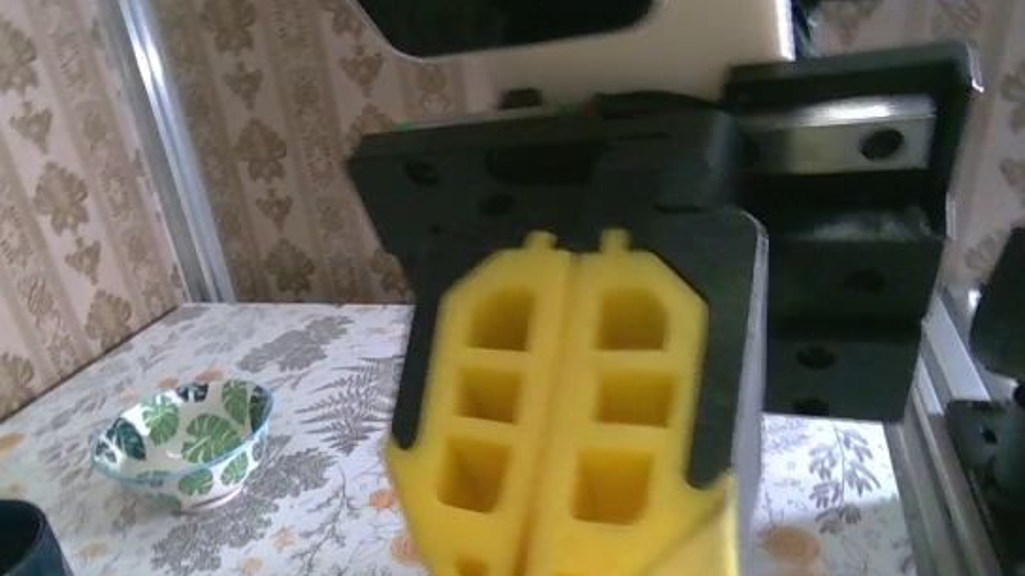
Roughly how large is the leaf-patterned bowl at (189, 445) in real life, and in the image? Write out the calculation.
Real span ~ 11.6 cm
Edges: (91, 456), (267, 438)
Span in the image = sqrt((267 - 91)**2 + (456 - 438)**2) = 177 px
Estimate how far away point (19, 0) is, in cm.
67.5
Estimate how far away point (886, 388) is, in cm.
13.4
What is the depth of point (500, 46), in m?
0.10
